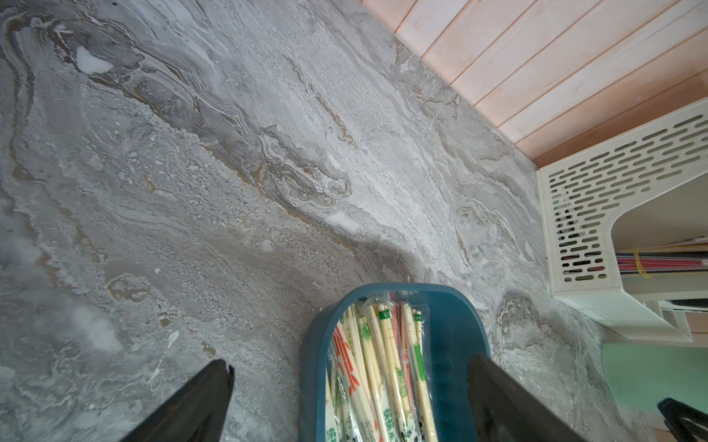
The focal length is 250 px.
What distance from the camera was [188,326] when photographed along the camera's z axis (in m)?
0.169

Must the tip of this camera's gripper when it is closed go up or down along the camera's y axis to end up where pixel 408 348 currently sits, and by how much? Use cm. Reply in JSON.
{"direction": "down", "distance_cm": 5.2}

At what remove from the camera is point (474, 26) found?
1.303 ft

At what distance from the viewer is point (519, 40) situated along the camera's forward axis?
0.399 metres

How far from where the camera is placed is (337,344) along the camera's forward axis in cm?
20.2

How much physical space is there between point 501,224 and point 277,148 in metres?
0.362

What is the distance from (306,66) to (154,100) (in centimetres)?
15.8

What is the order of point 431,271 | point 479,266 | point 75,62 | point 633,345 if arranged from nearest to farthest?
point 75,62 → point 431,271 → point 479,266 → point 633,345

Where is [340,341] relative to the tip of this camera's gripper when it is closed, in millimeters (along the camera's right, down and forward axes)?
(-6, 37, 107)

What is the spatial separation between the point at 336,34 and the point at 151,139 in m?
0.255

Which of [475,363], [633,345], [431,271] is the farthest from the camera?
[633,345]

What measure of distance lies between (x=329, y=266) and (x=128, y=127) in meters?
0.185

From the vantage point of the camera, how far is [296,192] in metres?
0.236

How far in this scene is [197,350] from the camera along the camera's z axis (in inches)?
6.62

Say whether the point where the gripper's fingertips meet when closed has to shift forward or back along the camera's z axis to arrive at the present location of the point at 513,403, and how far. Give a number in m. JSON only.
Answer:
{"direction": "back", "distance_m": 0.026}

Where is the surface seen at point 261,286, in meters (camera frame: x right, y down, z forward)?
(-0.069, 0.045, 0.199)

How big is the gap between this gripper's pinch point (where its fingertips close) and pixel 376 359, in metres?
0.131

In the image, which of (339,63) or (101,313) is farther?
(339,63)

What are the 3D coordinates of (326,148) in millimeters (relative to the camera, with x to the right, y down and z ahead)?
(-23, -78, 267)

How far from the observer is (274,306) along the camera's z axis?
0.656 ft

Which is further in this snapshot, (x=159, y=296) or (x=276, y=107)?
(x=276, y=107)

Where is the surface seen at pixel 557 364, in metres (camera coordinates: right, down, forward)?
(0.319, 0.196, 0.376)

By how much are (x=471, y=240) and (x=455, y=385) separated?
180mm

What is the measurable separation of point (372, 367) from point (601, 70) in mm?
566

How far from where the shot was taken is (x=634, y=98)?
1.410 feet

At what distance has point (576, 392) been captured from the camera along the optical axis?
383 millimetres

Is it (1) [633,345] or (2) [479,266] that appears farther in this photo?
(1) [633,345]
